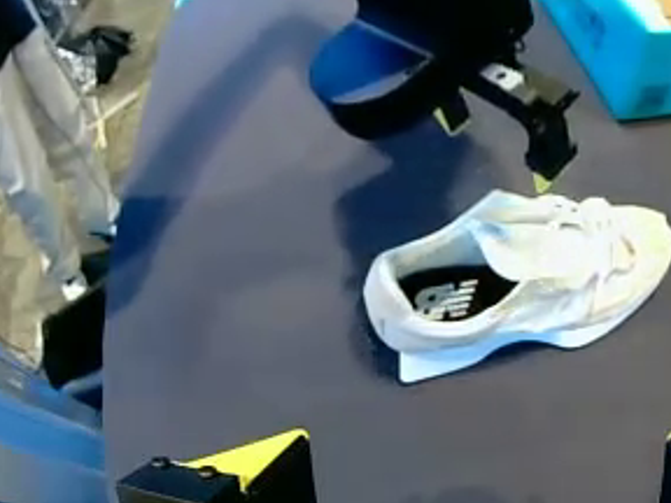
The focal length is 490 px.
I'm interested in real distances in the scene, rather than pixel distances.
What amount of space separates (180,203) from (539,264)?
0.434m

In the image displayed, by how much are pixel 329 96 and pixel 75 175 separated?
1.484m

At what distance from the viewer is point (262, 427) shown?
42.9 cm

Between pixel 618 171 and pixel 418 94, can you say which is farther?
pixel 618 171

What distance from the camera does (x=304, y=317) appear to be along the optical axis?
1.550 ft

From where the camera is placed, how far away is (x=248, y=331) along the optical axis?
481mm

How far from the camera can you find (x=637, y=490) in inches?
12.33

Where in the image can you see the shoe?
(518, 285)

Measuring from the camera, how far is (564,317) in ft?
1.172

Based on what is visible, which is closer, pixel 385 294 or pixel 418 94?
pixel 418 94

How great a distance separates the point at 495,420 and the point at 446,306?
0.349 feet

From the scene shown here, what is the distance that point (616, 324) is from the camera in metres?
0.378

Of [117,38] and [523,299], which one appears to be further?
[117,38]

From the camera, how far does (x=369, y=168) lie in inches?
21.50

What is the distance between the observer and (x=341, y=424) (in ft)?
1.353

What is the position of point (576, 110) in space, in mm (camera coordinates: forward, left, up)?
(526, -284, 177)

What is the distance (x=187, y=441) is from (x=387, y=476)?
0.648 ft

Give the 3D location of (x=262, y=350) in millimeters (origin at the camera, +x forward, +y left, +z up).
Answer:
(467, 74, -93)
